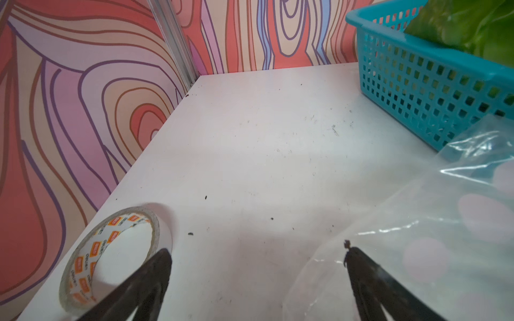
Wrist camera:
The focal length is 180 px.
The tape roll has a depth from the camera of 6.0 in.
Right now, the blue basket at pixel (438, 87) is 8.7 in from the gripper tips.
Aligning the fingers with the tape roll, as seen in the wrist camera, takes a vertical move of 3.2 in down.
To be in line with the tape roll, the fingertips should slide 6.0 in to the left.
